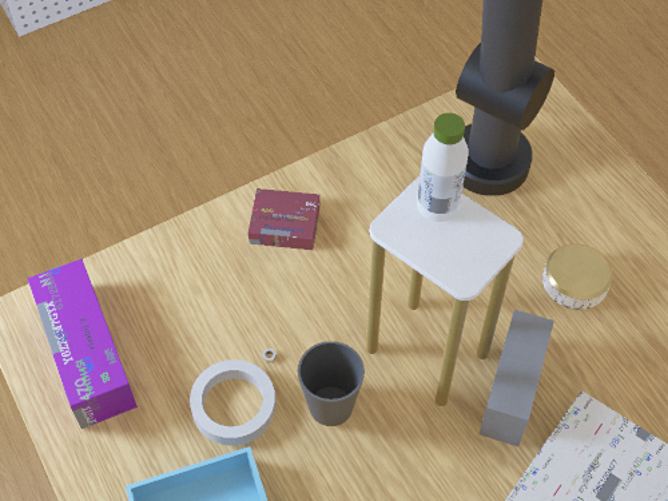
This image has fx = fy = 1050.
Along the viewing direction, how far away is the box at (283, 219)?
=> Estimated at 1.43 meters.
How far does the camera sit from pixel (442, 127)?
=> The camera is 1.03 meters from pixel (442, 127).
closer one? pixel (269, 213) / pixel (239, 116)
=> Should be pixel (269, 213).
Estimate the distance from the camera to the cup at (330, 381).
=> 1.31 meters from the camera.
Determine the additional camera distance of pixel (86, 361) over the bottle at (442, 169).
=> Close to 0.21 meters.
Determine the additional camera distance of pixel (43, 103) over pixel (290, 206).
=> Pixel (43, 103) sits 1.33 meters further back.
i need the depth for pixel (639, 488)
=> It's roughly 1.21 meters from the lens.
